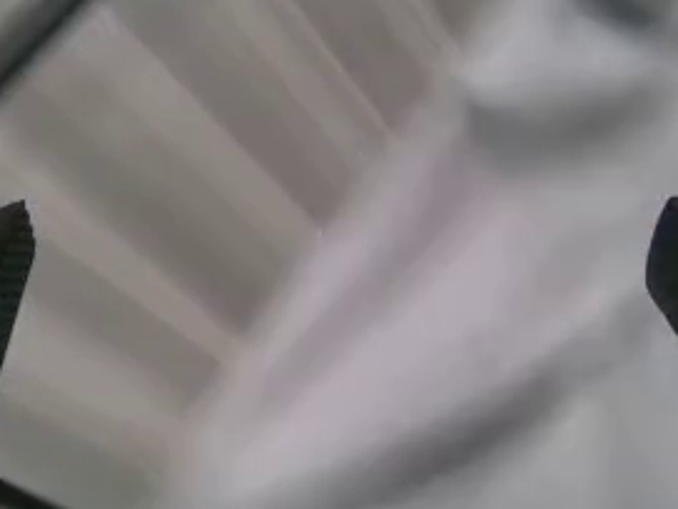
Is pixel (128,190) nearer to the camera than pixel (135,452), or the other way round?

Pixel (128,190) is closer to the camera.

Is pixel (56,325) out past 0.7 m from the camera? True or false?

true

Guess how far pixel (48,86) is from the lens.

Somewhere near 1.03 m.

If I'm looking through this camera, how far away is pixel (103,490)?

Around 1.36 m.

what is distance of pixel (282,235) to the camera

Its depth is about 1.36 m.

